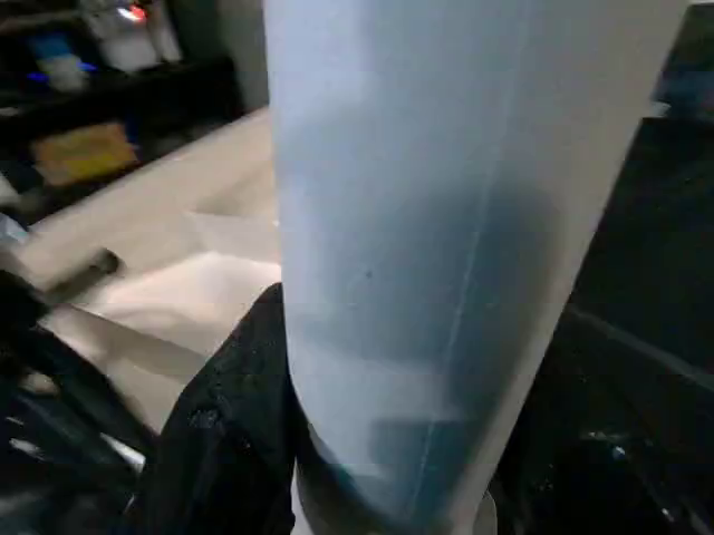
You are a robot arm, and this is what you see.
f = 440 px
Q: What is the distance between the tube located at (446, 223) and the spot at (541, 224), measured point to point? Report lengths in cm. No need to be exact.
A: 1
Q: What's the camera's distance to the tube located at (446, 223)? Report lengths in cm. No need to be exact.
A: 5
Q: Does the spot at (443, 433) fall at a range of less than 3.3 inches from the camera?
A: Yes
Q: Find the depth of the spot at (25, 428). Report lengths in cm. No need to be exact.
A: 20
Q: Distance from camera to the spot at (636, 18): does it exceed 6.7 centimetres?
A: No
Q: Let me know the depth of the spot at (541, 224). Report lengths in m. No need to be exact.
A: 0.05
